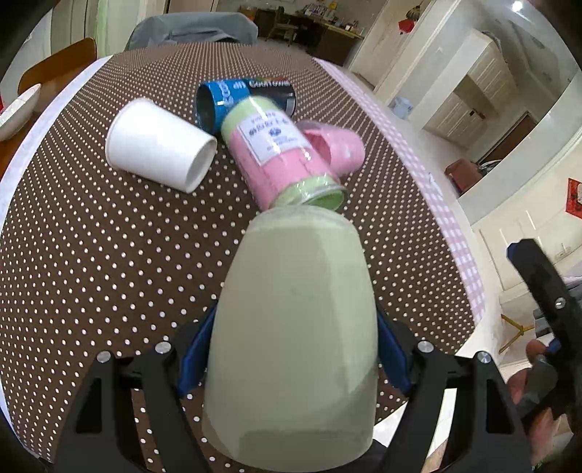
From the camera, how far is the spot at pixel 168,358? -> It's about 6.4 cm away.
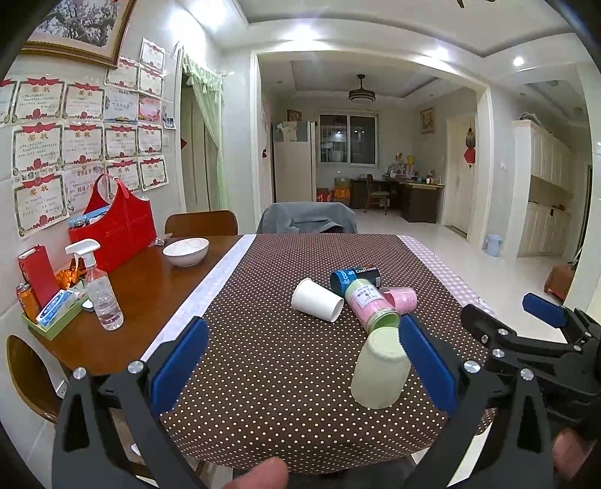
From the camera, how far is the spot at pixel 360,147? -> It's about 477.1 cm away.
